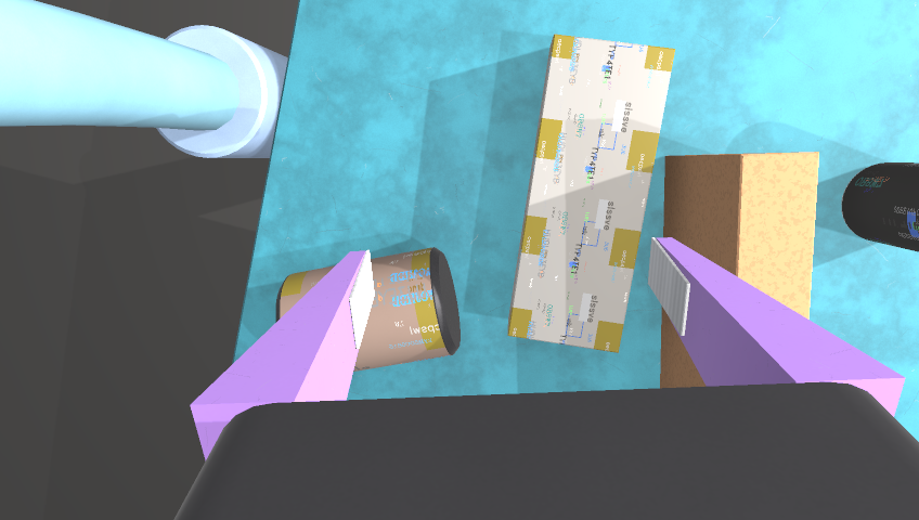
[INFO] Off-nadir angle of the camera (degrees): 11
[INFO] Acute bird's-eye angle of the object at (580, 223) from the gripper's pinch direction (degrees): 80
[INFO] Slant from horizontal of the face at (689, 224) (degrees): 90
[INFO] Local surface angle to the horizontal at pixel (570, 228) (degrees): 0
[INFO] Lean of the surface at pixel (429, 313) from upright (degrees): 88
